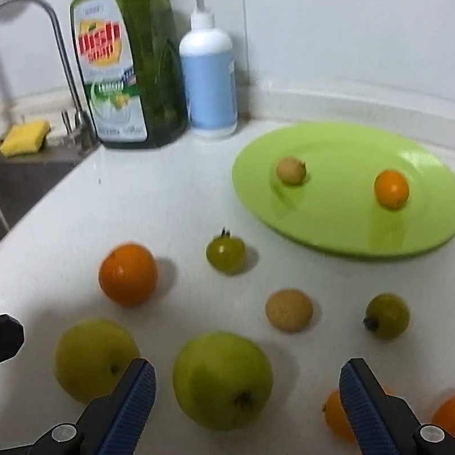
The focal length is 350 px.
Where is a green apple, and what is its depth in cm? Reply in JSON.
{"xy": [221, 374], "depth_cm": 14.9}
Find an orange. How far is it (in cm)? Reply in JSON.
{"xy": [127, 274], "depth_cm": 21.4}
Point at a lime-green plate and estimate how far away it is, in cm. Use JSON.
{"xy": [332, 213], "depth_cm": 28.5}
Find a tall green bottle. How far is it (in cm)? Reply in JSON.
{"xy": [124, 31], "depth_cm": 28.4}
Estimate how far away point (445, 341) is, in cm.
20.0
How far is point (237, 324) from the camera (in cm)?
22.0
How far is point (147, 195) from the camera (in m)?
0.328
